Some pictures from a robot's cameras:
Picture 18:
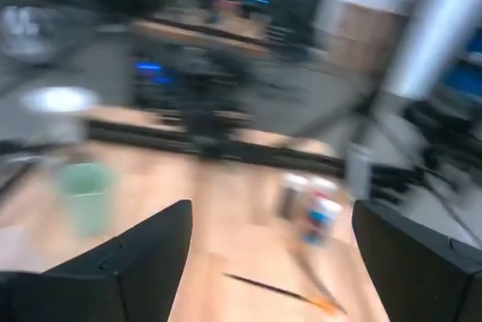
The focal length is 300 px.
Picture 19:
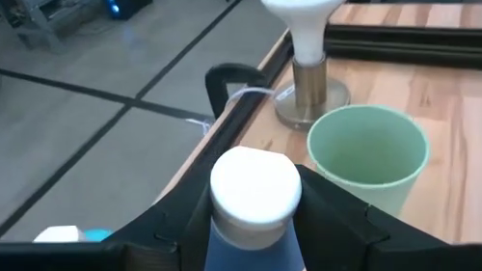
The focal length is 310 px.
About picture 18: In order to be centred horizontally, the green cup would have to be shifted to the right.
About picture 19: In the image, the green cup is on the right.
